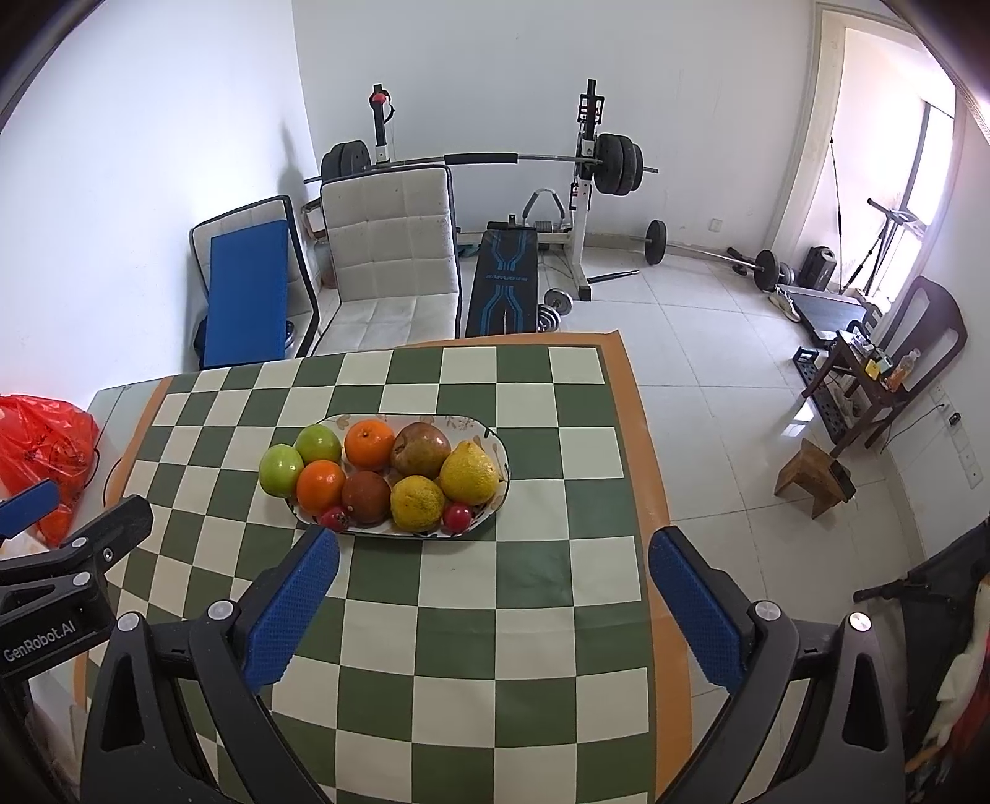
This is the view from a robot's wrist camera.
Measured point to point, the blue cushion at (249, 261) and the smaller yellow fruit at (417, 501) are 101.9 cm apart.
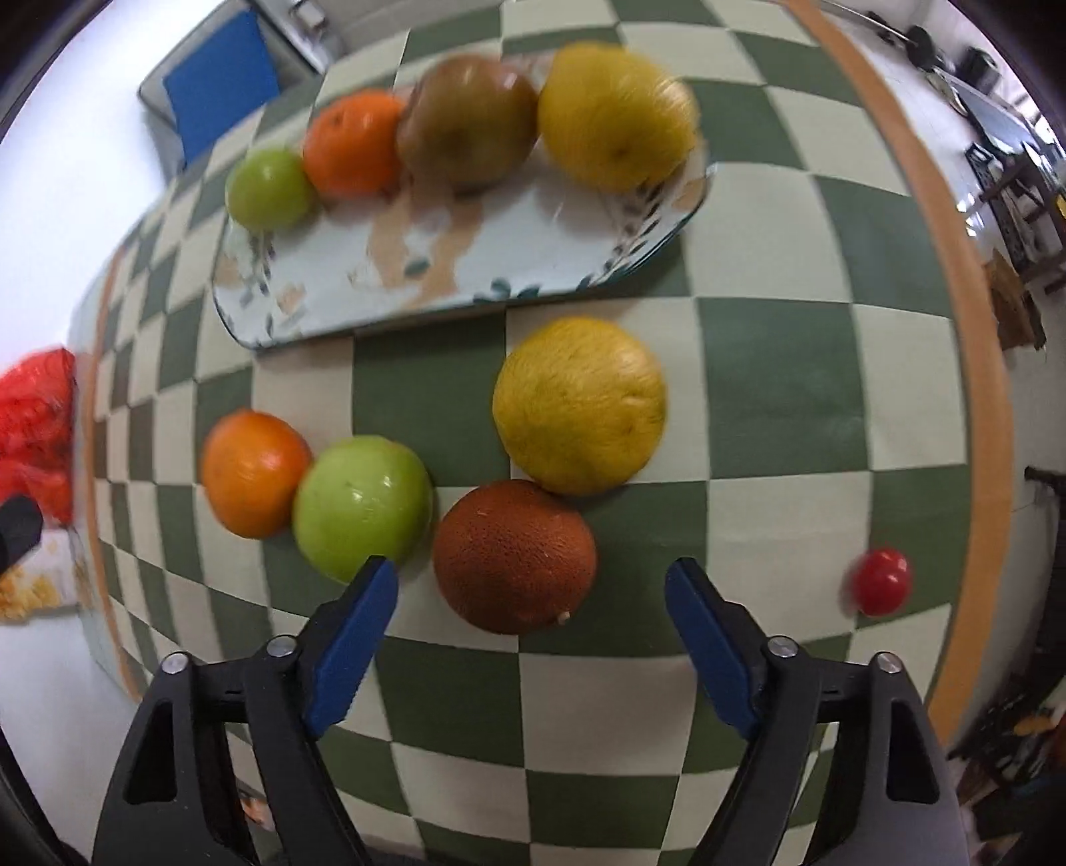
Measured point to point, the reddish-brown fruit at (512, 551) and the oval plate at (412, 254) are 14.4 cm apart.
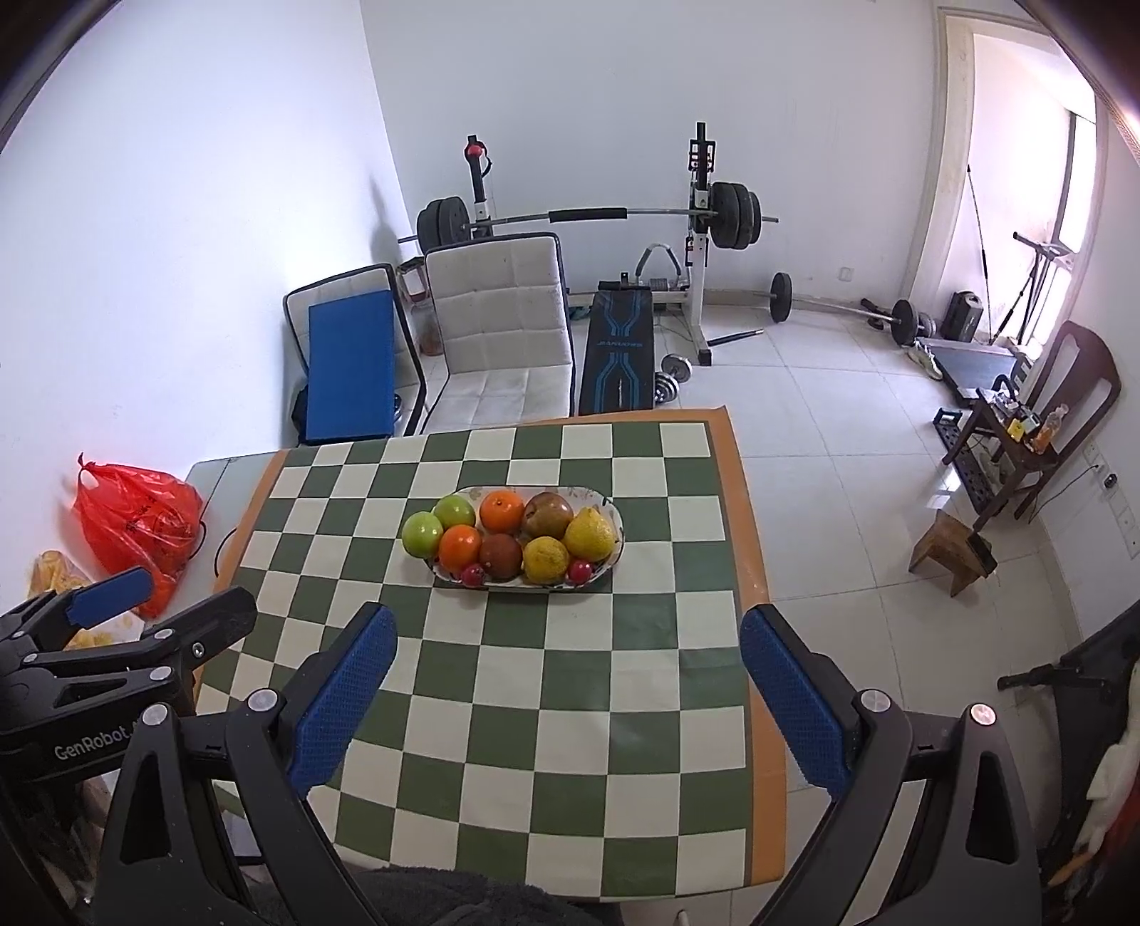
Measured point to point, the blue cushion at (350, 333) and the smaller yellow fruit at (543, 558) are 102.4 cm apart.
